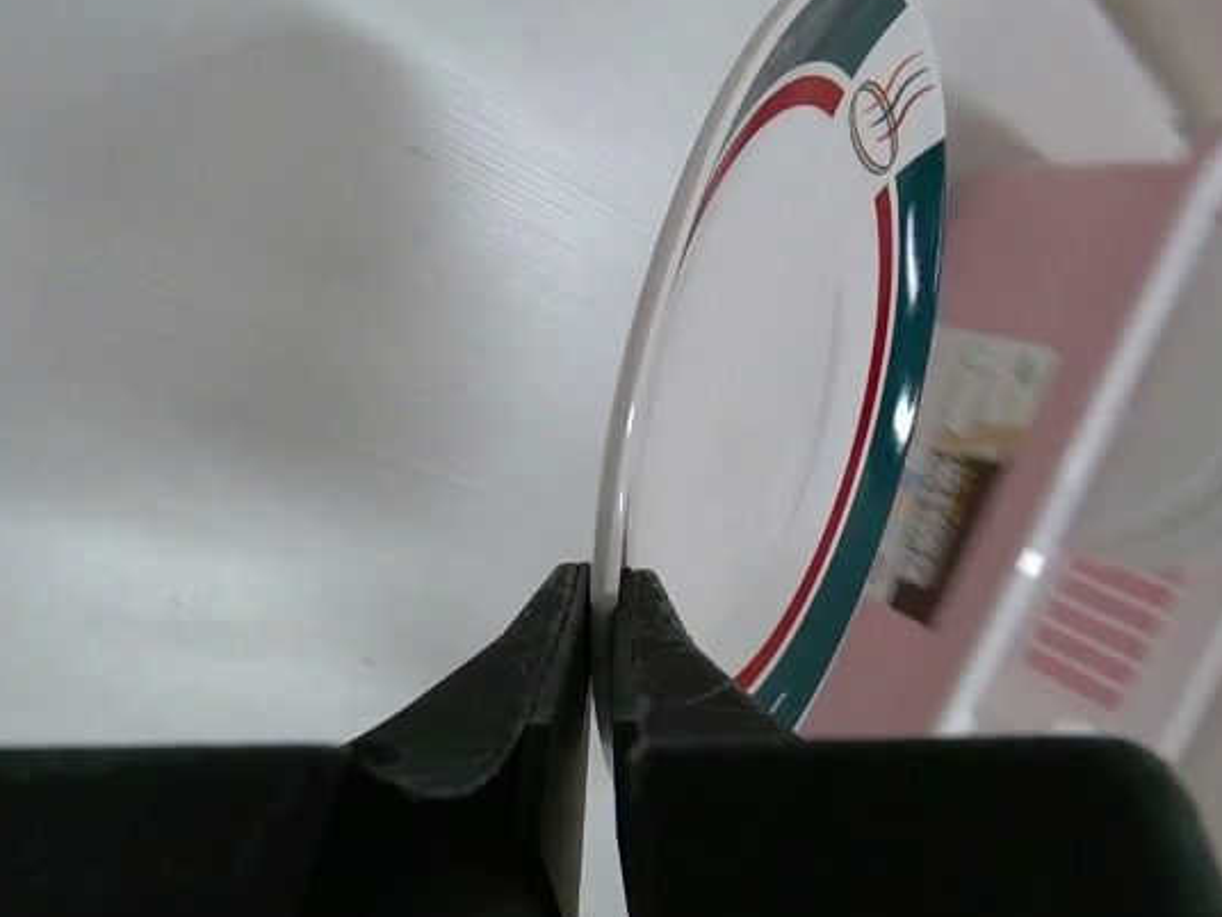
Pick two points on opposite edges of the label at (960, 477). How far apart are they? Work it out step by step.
Physical size ≈ 14.9 cm
Endpoints: (921, 620), (999, 339)
Size in pixels = √((999 − 921)² + (620 − 339)²) = 292 px
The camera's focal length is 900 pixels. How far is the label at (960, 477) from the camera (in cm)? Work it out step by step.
Distance = focal length × physical size ÷ size in pixels = 900 × 14.9 ÷ 292 = 45.9 cm
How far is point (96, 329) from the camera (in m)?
0.292
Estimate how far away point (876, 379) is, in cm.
24.6
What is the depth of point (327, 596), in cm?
37.3
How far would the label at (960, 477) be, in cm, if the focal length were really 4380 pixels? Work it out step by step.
Distance = focal length × physical size ÷ size in pixels = 4380 × 14.9 ÷ 292 = 223.5 cm
